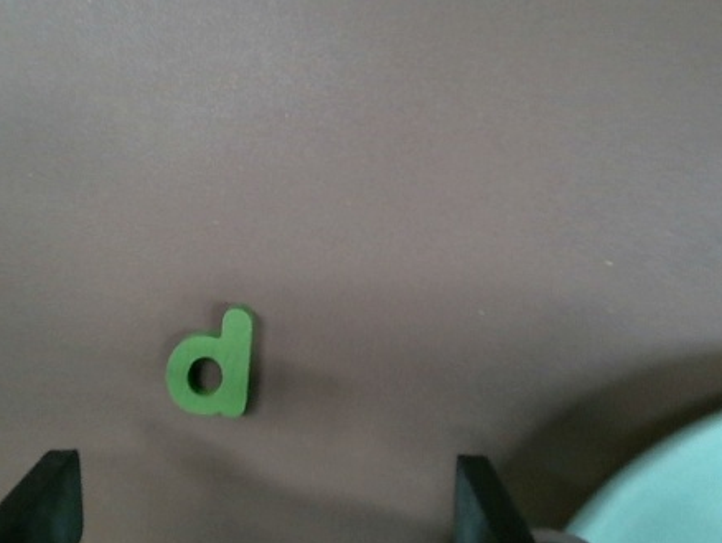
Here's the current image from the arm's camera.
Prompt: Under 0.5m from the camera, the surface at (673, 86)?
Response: Yes

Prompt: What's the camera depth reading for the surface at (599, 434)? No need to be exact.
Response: ~0.20m

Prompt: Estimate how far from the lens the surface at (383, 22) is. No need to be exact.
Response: ~0.18m

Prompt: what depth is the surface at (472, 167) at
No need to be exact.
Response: ~0.19m

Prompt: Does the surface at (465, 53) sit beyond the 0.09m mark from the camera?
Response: Yes

